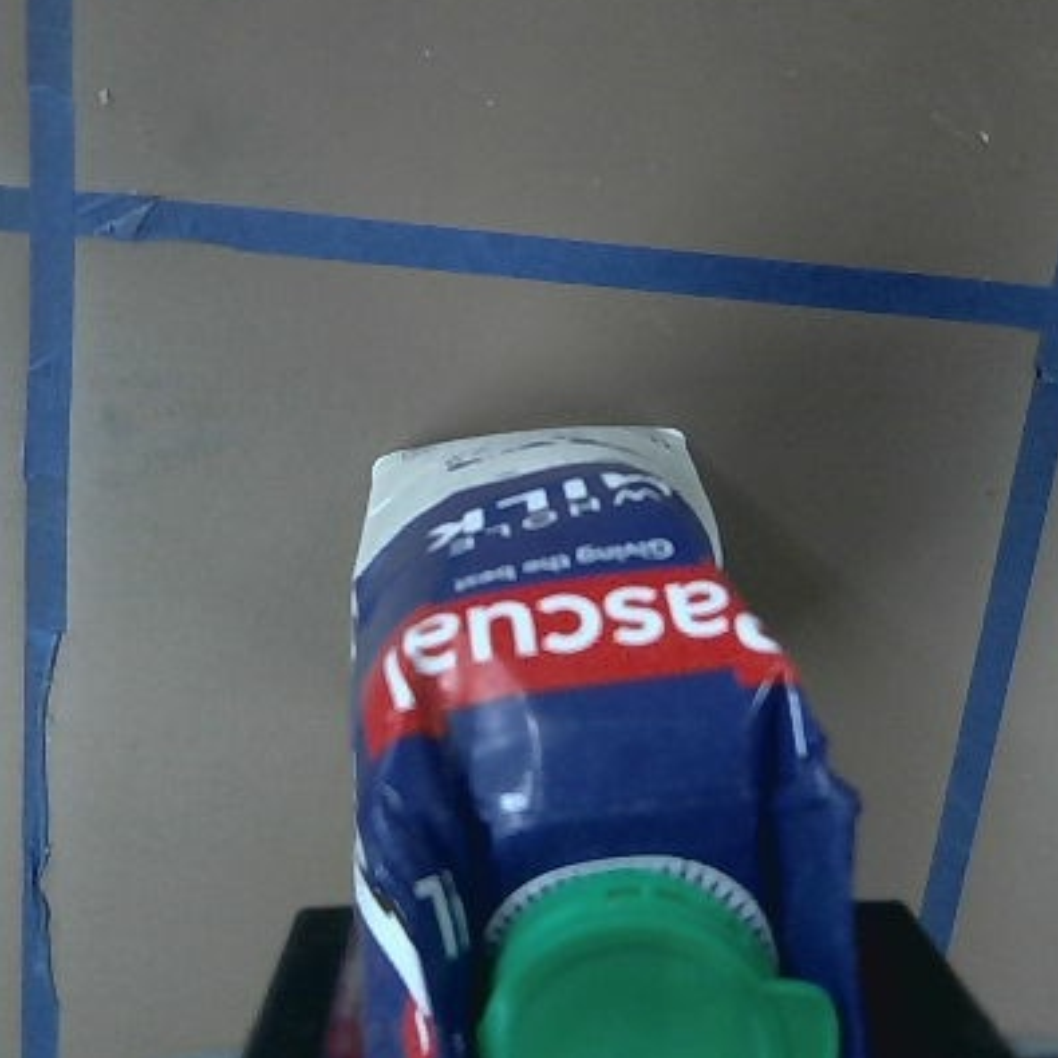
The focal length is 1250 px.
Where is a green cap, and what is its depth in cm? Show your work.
Location: (641, 1037)
Edges: (483, 1015), (834, 1015)
Span in the image = 834 - 483 = 351 px
Real span ≈ 3.4 cm
Depth = focal length × real span / span in the image = 1250 × 3.4 / 351 = 12.1 cm
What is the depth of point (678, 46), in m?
0.27
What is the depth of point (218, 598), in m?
0.30
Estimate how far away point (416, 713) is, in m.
0.13
